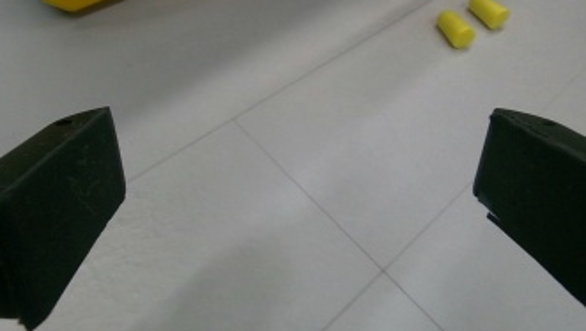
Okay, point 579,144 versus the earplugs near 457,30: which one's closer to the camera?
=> Point 579,144
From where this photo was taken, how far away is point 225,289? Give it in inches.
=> 5.3 in
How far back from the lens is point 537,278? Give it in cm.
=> 15.1 cm
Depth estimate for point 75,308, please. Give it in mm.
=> 125 mm
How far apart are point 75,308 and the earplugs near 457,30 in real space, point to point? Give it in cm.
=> 22.3 cm
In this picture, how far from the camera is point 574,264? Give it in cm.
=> 7.1 cm
